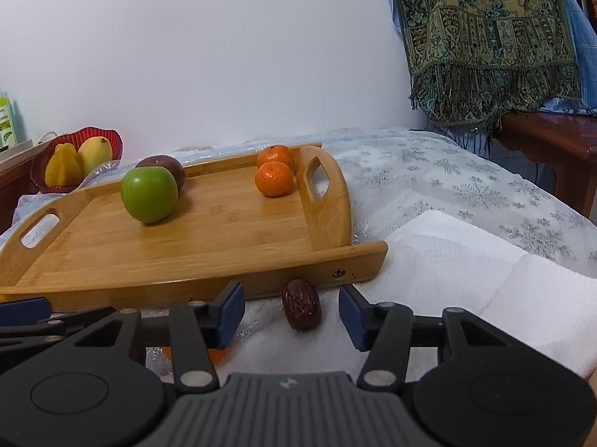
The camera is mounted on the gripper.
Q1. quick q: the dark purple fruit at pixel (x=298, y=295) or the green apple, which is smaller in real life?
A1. The dark purple fruit.

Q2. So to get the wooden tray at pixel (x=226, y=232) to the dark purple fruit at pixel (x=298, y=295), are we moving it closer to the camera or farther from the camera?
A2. Closer.

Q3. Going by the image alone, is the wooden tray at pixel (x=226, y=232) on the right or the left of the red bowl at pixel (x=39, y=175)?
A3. Right.

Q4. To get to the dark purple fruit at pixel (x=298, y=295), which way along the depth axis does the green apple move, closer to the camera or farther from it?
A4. Closer.

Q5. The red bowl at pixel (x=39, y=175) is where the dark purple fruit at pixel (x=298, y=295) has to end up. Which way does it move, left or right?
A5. Left.

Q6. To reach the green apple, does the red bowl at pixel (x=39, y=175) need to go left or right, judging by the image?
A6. Right.

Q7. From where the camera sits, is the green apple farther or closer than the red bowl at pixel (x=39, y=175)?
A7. Closer.

